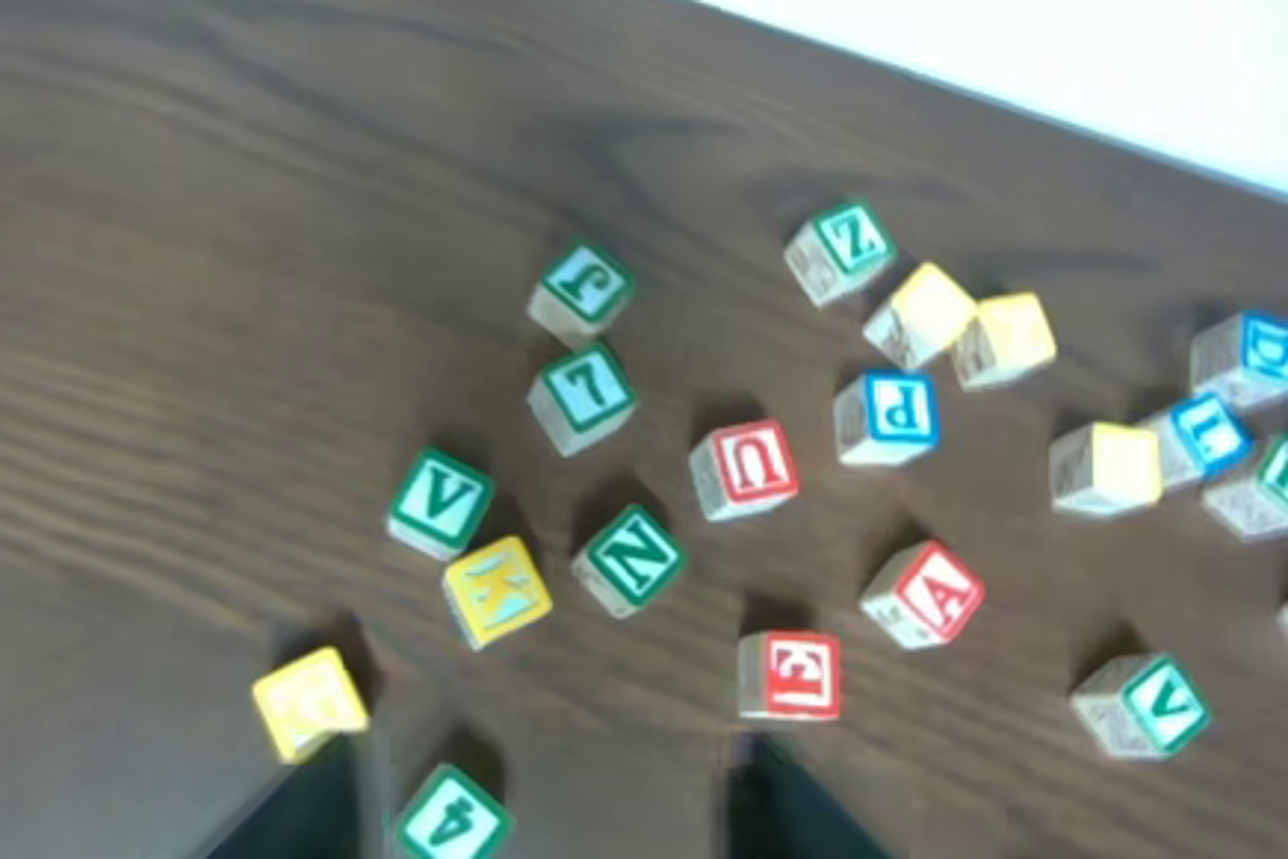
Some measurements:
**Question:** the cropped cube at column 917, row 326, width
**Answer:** 1.6 in

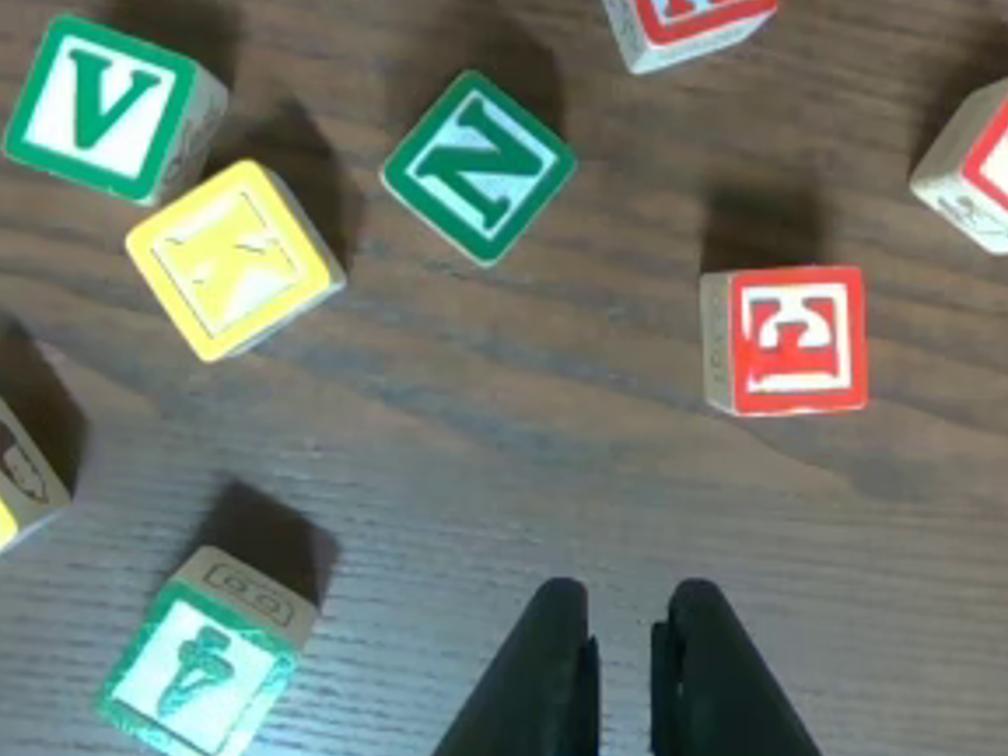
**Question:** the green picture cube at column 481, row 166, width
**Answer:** 1.2 in

